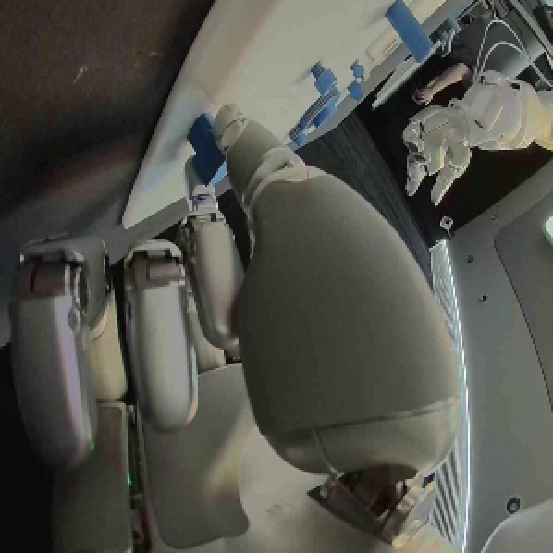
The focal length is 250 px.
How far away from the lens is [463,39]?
1041 millimetres

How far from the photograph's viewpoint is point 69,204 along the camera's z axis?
9.5 cm

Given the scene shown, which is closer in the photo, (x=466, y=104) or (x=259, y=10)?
(x=259, y=10)

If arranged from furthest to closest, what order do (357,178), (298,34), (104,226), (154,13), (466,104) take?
(357,178), (466,104), (104,226), (298,34), (154,13)

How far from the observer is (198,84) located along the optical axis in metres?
0.09

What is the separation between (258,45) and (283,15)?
1.3cm

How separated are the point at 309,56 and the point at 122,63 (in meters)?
0.10

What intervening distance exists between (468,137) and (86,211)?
1.651 feet

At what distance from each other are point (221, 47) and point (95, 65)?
46 mm

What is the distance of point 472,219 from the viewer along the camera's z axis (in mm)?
2561

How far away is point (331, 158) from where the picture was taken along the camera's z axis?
4.833 feet

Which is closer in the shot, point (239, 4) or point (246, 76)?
point (239, 4)

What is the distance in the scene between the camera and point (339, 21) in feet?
0.33

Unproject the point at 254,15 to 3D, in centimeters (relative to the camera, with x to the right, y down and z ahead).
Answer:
(-0.7, -6.9, 6.3)

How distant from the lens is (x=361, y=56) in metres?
0.21

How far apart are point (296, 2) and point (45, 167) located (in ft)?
0.35

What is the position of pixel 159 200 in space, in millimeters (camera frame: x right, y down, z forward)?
(-94, -46, 182)

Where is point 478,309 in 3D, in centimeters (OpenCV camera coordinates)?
(182.6, 32.5, 187.7)

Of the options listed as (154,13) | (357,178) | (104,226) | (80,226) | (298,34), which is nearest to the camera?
(154,13)

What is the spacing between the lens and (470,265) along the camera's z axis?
7.325ft

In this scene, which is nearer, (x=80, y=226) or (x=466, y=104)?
(x=80, y=226)

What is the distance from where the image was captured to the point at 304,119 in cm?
27.0

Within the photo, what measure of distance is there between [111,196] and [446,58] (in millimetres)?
1966
